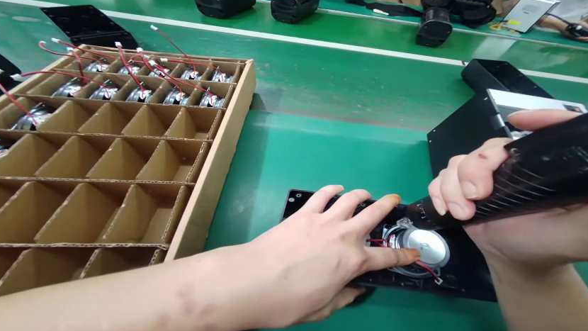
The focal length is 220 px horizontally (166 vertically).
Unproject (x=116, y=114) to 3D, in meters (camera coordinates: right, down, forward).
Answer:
(-0.239, -0.093, 0.320)

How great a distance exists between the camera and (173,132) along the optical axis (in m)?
0.299

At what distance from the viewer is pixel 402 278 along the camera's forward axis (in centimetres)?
23.5

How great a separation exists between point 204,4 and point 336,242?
2.941 feet

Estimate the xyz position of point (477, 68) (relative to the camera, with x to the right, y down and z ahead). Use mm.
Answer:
(452, -318, 471)

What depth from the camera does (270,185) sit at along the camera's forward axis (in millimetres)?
319

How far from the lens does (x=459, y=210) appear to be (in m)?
0.132

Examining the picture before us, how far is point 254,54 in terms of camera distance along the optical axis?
546 mm

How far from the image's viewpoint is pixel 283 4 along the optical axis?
2.048 feet

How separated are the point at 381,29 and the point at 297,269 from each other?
100.1 centimetres

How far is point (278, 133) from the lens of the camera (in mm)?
372

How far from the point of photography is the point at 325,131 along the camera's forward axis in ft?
1.238

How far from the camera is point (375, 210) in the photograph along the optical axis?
205 millimetres

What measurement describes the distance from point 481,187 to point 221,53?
639 millimetres

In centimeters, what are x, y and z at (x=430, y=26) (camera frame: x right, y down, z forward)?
(43.3, -58.7, 60.4)
